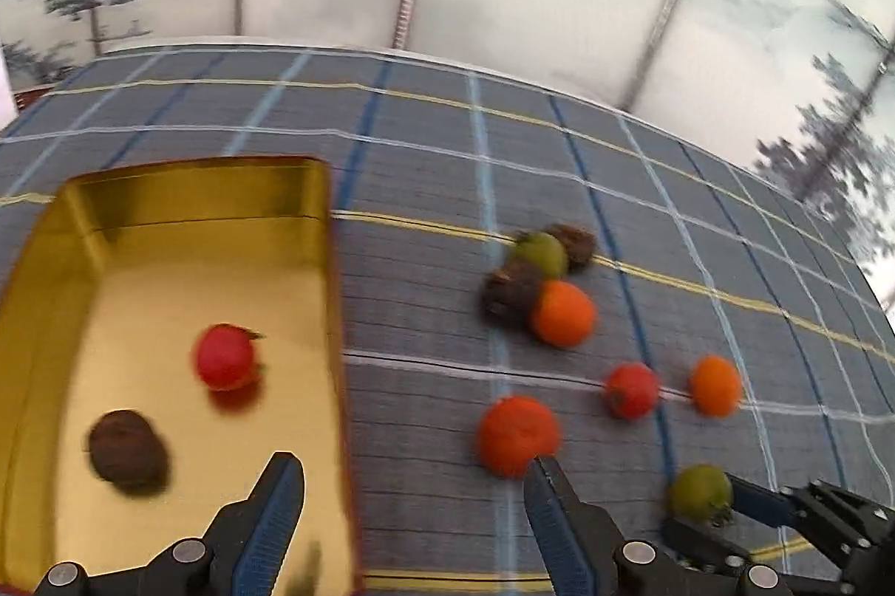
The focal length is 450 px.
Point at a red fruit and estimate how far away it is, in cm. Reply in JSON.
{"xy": [225, 357], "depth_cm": 19.1}
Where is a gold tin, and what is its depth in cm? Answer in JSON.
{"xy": [41, 302], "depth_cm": 19.7}
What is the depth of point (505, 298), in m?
0.240
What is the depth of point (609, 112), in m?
0.517
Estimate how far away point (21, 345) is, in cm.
17.5
